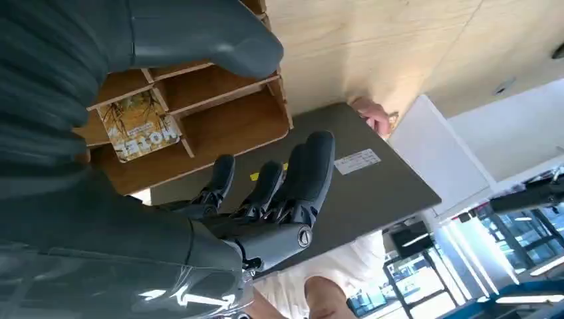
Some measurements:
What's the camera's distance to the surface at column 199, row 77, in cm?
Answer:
25.4cm
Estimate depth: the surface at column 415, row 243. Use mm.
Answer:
3157mm
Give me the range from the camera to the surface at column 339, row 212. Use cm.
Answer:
35.4cm
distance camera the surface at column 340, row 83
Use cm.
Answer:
47.6cm
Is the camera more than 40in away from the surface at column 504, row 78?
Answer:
Nope
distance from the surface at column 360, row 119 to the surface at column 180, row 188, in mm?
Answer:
304mm
